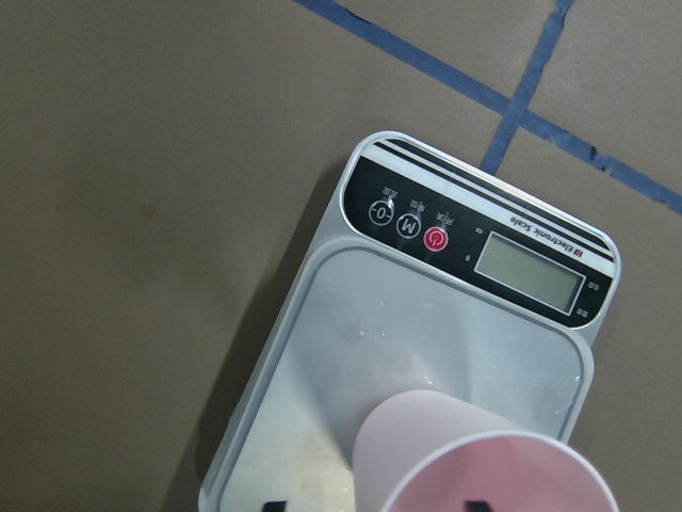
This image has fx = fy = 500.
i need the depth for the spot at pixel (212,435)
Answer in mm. Roughly 245 millimetres
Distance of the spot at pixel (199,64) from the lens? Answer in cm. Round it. Roughly 24 centimetres
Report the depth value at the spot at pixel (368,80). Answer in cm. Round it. Roughly 25 centimetres
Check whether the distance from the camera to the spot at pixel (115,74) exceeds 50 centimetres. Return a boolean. False
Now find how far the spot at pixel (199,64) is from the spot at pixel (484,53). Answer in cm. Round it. Roughly 14 centimetres
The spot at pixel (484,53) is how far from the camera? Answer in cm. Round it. Roughly 26 centimetres
